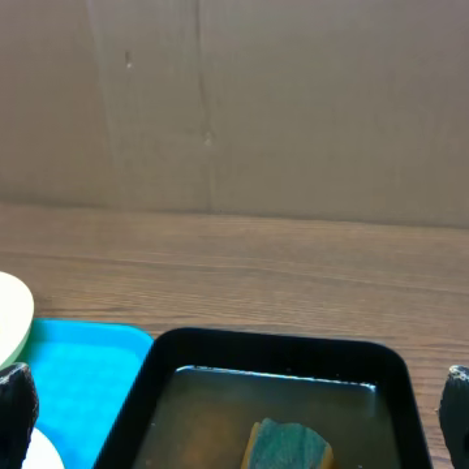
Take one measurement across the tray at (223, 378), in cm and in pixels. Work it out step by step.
Real span: about 19.1 cm
Edge pixels: (127, 398), (413, 398)
Apparent span = 413 - 127 = 286 px
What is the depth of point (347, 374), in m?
0.330
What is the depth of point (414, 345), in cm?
36.7
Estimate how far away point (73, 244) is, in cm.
56.4
